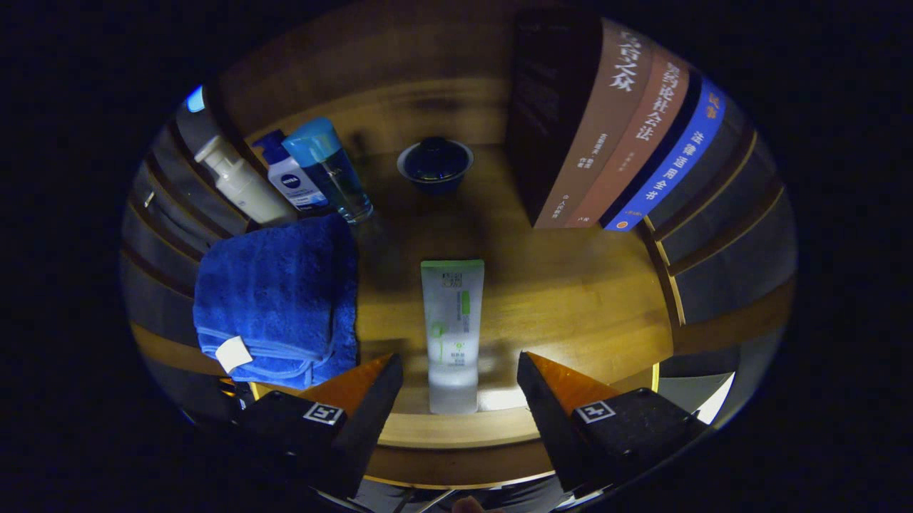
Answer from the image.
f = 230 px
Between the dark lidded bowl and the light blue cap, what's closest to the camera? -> light blue cap
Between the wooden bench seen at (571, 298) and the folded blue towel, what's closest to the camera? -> folded blue towel
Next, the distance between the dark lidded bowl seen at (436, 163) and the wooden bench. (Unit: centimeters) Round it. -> 20
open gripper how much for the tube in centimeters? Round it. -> 4
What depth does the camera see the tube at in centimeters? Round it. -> 18
